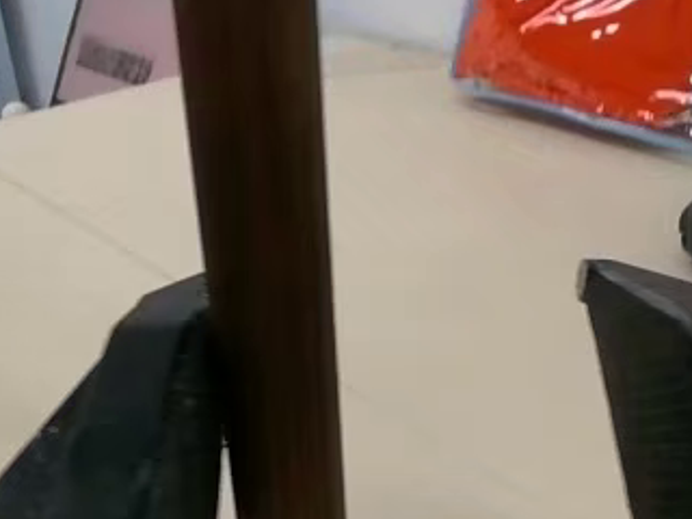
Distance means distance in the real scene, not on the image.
distance from point x=688, y=24 to point x=582, y=11 = 3 inches
point x=94, y=72 distance from point x=204, y=409 = 46 inches
point x=582, y=11 depth estimate = 23 inches
depth at point x=94, y=72 = 46 inches
point x=688, y=24 depth estimate = 21 inches
point x=267, y=310 distance to camera = 3 inches
point x=204, y=409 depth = 3 inches
